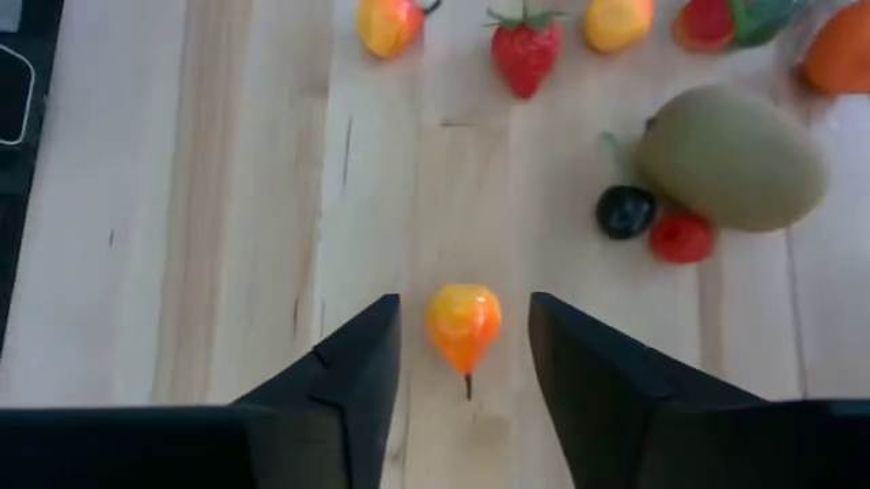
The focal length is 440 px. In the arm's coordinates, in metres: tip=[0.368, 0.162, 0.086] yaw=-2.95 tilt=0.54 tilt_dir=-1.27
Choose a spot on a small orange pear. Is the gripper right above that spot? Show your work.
Small orange pear: pixel (464, 326)
Going straight down, the gripper lands at: (468, 321)
Offset right in the image: about -0.001 m
Offset up in the image: about -0.002 m
Image right, in the arm's axes = (cos(yaw), sin(yaw)) = (cos(-2.95), sin(-2.95)) = (-0.982, -0.190)
Image up, in the arm's axes = (-sin(yaw), cos(yaw)) = (0.190, -0.982)
Move = offset right * image right + offset up * image up = -0.001 * (-0.982, -0.190) + (-0.002) * (0.190, -0.982) = (0.001, 0.002) m
Target = tip + move = (0.368, 0.162) + (0.001, 0.002) = (0.369, 0.164) m
Distance to move = sqrt(0.001^2 + 0.002^2) = 0.002 m
Lined up (within 0.02 m)? 0.002 < 0.02, so yes
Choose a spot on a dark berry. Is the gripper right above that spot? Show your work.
Dark berry: pixel (625, 211)
Going straight down, the gripper lands at: (468, 321)
Offset right in the image: about 0.069 m
Offset up in the image: about 0.047 m
Image right, in the arm's axes = (cos(yaw), sin(yaw)) = (cos(-2.95), sin(-2.95)) = (-0.982, -0.190)
Image up, in the arm's axes = (-sin(yaw), cos(yaw)) = (0.190, -0.982)
Move = offset right * image right + offset up * image up = 0.069 * (-0.982, -0.190) + 0.047 * (0.190, -0.982) = (-0.059, -0.059) m
Target = tip + move = (0.368, 0.162) + (-0.059, -0.059) = (0.309, 0.103) m
Distance to move = sqrt((-0.059)^2 + (-0.059)^2) = 0.083 m
Lined up (within 0.02 m)? 0.083 >= 0.02, so no
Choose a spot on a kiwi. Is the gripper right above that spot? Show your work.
Kiwi: pixel (736, 155)
Going straight down, the gripper lands at: (468, 321)
Offset right in the image: about 0.104 m
Offset up in the image: about 0.063 m
Image right, in the arm's axes = (cos(yaw), sin(yaw)) = (cos(-2.95), sin(-2.95)) = (-0.982, -0.190)
Image up, in the arm's axes = (-sin(yaw), cos(yaw)) = (0.190, -0.982)
Move = offset right * image right + offset up * image up = 0.104 * (-0.982, -0.190) + 0.063 * (0.190, -0.982) = (-0.090, -0.082) m
Target = tip + move = (0.368, 0.162) + (-0.090, -0.082) = (0.278, 0.080) m
Distance to move = sqrt((-0.090)^2 + (-0.082)^2) = 0.122 m
Lined up (within 0.02 m)? 0.122 >= 0.02, so no
